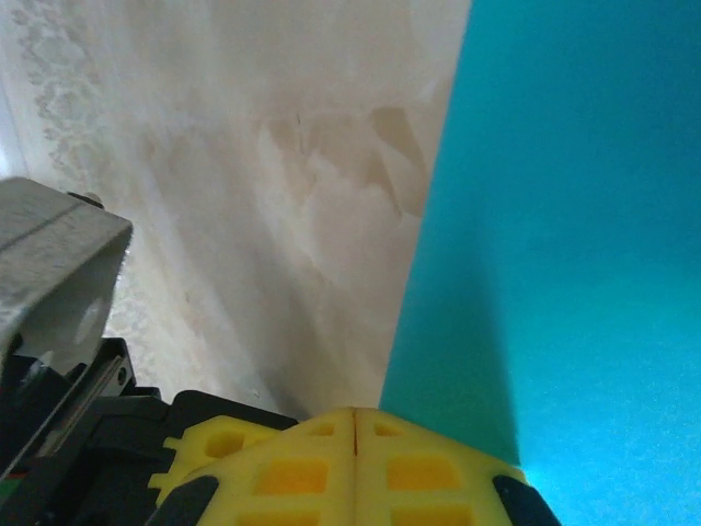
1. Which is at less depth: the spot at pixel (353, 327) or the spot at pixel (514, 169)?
the spot at pixel (514, 169)
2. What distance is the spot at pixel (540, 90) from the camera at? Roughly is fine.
6cm
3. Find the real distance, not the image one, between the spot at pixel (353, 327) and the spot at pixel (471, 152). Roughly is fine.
5cm
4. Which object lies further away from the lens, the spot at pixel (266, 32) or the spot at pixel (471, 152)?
the spot at pixel (266, 32)
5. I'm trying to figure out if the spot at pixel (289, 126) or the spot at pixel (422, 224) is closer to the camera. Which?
the spot at pixel (422, 224)
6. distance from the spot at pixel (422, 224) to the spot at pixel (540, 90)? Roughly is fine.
3cm
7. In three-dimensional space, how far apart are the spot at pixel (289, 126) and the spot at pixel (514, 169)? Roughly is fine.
6cm
